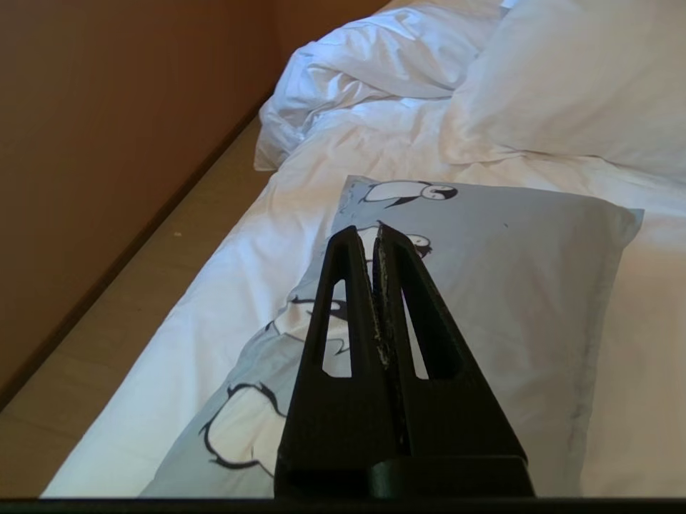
Prompt: How far are the penguin pillow at <522, 285> and the spot at pixel <254, 21> from each other? Write numbers in words.
Response: Two hundred eleven centimetres.

Prompt: Check whether the distance from the camera to the spot at pixel <178, 255> is below 200 centimetres. (Y/N)
Response: Y.

Prompt: Compute the depth difference, the spot at pixel <118, 291> minus the spot at pixel <624, 155>. Write numbers in words.
Response: Seventy-four centimetres.

Prompt: Tell me if the penguin pillow at <522, 285> is nearer to the camera than 100 centimetres. (Y/N)
Response: Y.

Prompt: From this vantage point, how far off is the spot at pixel <30, 160>? Write numbers in words.
Response: One hundred nineteen centimetres.

Prompt: Seen from the camera, which is farther off, the spot at pixel <254, 21> or the spot at pixel <471, 93>?
Response: The spot at pixel <254, 21>.

Prompt: What's the z-distance of the spot at pixel <207, 375> from the camera? Write numbers in words.
Response: Fifty-five centimetres.

